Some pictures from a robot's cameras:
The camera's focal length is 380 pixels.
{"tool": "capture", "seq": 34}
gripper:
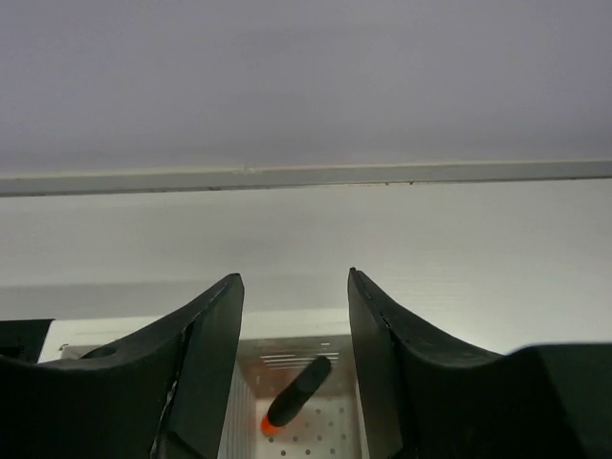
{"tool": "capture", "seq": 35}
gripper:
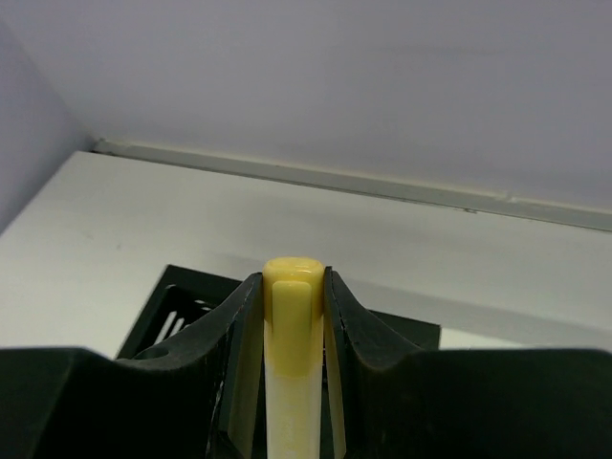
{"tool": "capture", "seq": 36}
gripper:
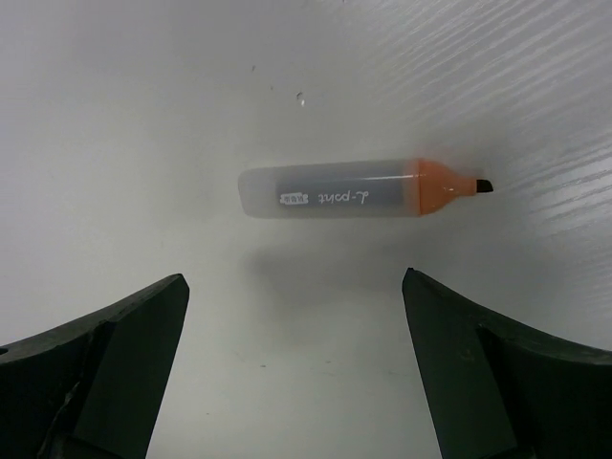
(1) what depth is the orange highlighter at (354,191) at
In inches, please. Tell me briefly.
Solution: Roughly 6.4 inches.
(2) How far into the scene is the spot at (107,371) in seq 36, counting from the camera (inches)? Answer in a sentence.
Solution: It's 3.6 inches away.
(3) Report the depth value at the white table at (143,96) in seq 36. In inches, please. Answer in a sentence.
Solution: The depth is 7.0 inches.
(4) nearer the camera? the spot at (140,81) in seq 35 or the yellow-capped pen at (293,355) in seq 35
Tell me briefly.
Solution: The yellow-capped pen at (293,355) in seq 35.
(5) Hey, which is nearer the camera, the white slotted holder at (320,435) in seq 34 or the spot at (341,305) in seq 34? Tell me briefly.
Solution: The white slotted holder at (320,435) in seq 34, I think.
